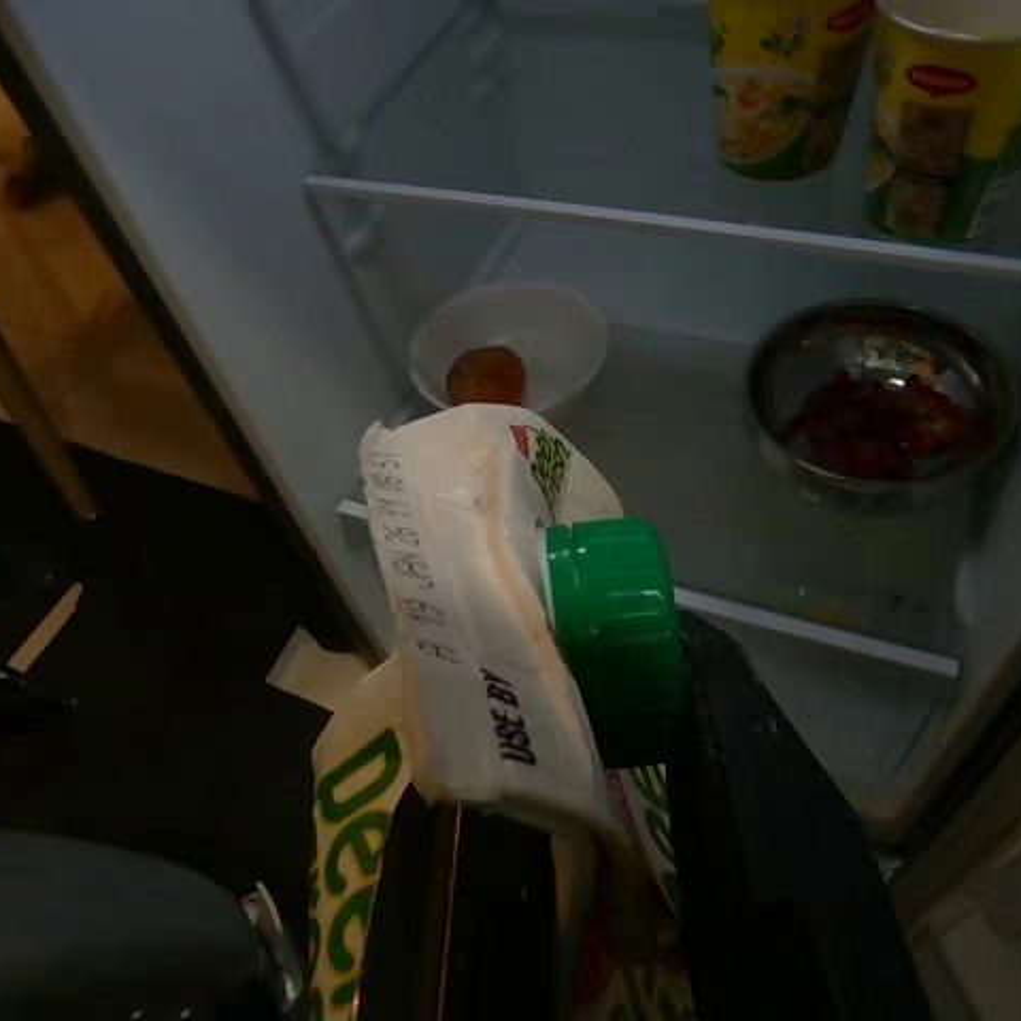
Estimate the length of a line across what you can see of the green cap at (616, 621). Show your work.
Physical size: about 2.6 cm
Opposite edges: (601, 519), (638, 765)
Size in the image = sqrt((638 - 601)^2 + (765 - 519)^2) = 249 px
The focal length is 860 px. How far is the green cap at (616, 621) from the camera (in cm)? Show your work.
Depth = focal length * physical size / size in the image = 860 * 2.6 / 249 = 9.0 cm
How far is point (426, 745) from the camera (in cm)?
6.8
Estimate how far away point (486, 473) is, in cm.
9.3
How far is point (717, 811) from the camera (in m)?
0.072
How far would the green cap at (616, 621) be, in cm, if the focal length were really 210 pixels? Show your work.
Depth = focal length * physical size / size in the image = 210 * 2.6 / 249 = 2.2 cm
